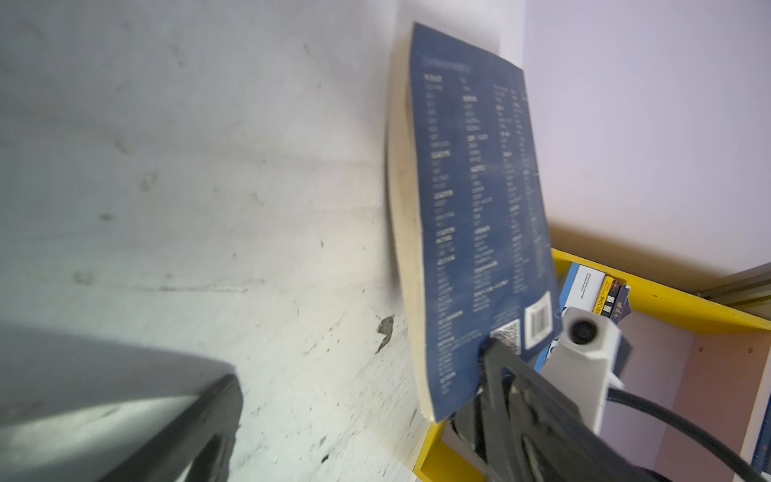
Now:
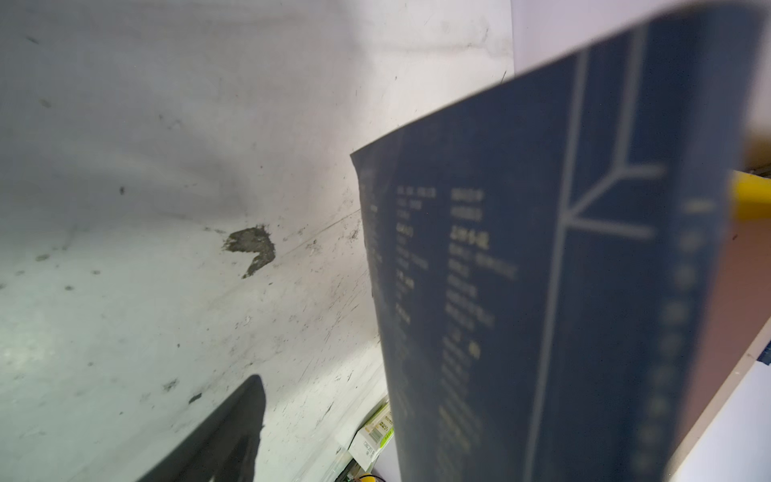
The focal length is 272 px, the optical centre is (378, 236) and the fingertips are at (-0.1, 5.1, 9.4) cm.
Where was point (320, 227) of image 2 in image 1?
[411, 318]
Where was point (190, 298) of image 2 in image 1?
[354, 366]
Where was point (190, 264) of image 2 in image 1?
[363, 340]
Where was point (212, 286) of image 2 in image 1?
[363, 359]
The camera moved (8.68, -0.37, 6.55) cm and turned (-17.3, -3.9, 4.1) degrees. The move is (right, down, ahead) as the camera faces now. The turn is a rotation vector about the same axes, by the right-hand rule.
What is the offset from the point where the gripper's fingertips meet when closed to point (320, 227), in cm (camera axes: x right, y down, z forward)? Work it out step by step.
Same point in image 1: (411, 318)
Lens distortion: small
Without the rotation = (411, 318) rotated by (17.3, 3.9, -4.1) degrees = (431, 231)
Shift in x = 431 - 320 = 111 px
Pixels from centre = 431 - 378 = 53 px
Depth = (focal length * move right - pixels from centre * move ahead) / shift = (272 * 8.68 - 53 * 6.55) / 111 = (2360.96 - 347.15) / 111 = 2013.81 / 111 = 18.1 cm
Right of the camera = (x - centre x) * depth / focal length = (320 - 378) * 18.1 / 272 = -3.9 cm
Down from the camera = (y - centre y) * depth / focal length = (227 - 236) * 18.1 / 272 = -0.6 cm
Offset = (right, down, depth) - fingertips = (-3.9, -0.6, 18.1) - (-0.1, 5.1, 9.4) = (-3.8, -5.7, 8.7) cm
Would the fingertips close on that exact spot? no
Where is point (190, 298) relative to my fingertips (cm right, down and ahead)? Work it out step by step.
Same point in image 1: (354, 366)
Lens distortion: small
Without the rotation = (354, 366) rotated by (17.3, 3.9, -4.1) degrees = (380, 276)
Shift in x = 380 - 190 = 190 px
Pixels from centre = 380 - 378 = 2 px
Depth = (focal length * move right - pixels from centre * move ahead) / shift = (272 * 8.68 - 2 * 6.55) / 190 = (2360.96 - 13.1) / 190 = 2347.86 / 190 = 12.4 cm
Right of the camera ~ -8.5 cm
Down from the camera ~ 2.6 cm
Offset = (right, down, depth) - fingertips = (-8.5, 2.6, 12.4) - (-0.1, 5.1, 9.4) = (-8.4, -2.5, 3.0) cm
Would the fingertips close on that exact spot? no
